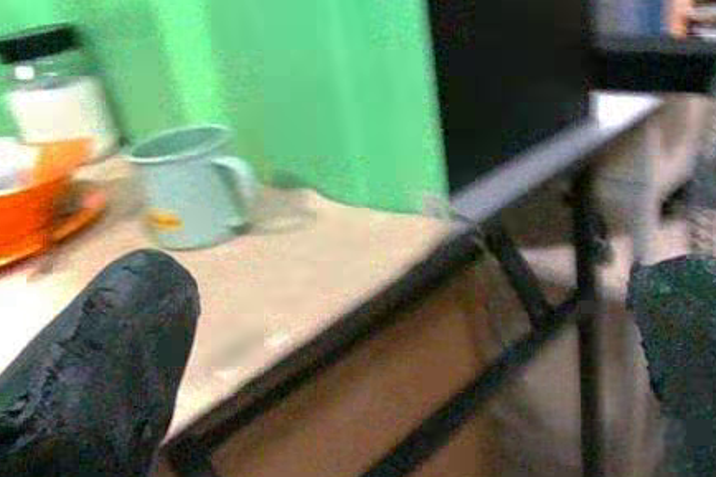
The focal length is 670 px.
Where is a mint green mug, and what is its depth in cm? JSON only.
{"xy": [198, 188], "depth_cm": 51.0}
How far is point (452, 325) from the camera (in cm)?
80.4
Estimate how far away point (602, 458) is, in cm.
85.8
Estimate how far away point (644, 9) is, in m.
0.755
